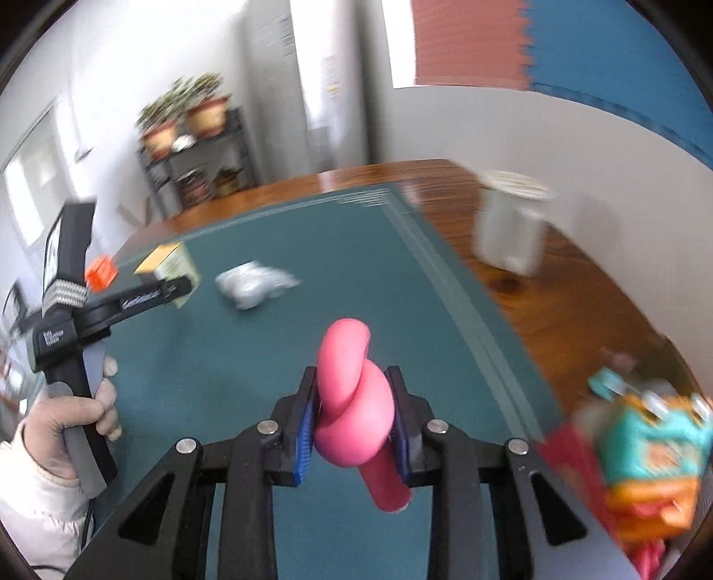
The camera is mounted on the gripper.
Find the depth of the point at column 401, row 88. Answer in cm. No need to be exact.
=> Approximately 81 cm.
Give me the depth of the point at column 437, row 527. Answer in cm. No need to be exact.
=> 4 cm from the camera.
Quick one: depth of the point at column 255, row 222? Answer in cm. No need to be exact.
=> Approximately 48 cm.
